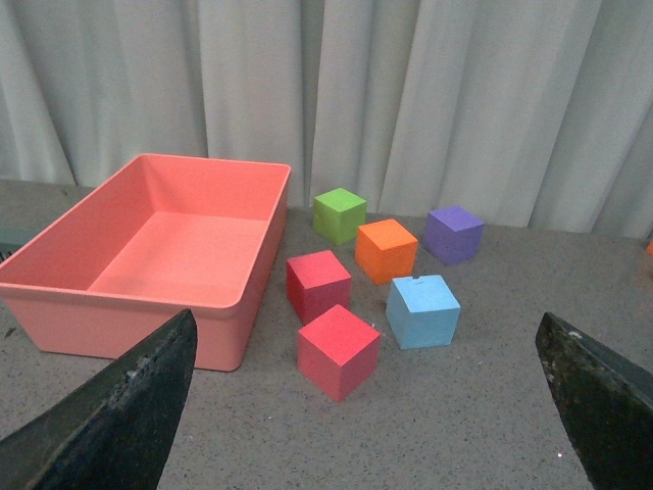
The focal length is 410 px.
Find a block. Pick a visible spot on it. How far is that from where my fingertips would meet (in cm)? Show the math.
Where the fingertips would meet: pixel (367, 325), depth ~ 10.2 cm
Block: pixel (339, 344), depth ~ 39.0 cm
Ahead = object depth - fingertip depth = 39.0 - 10.2 = 28.8 cm
Right of the fingertips ~ 0.2 cm
Down from the fingertips ~ 7.1 cm
Straight-line distance = sqrt(ahead**2 + right**2 + down**2) = sqrt(28.8**2 + 0.2**2 + 7.1**2) = 29.7 cm
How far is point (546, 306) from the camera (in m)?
0.544
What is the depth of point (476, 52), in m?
0.590
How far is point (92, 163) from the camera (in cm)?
76.8
